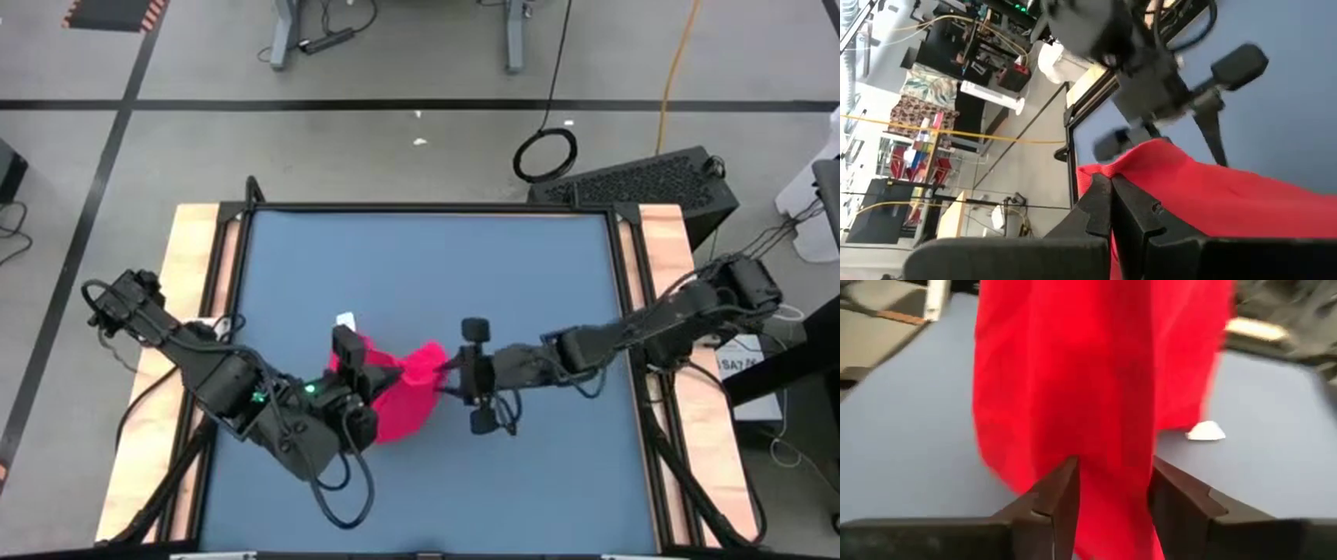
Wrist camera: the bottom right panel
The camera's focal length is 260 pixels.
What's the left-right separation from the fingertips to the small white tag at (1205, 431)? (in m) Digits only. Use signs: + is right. +0.145
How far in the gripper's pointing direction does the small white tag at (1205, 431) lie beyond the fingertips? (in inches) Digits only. 8.7
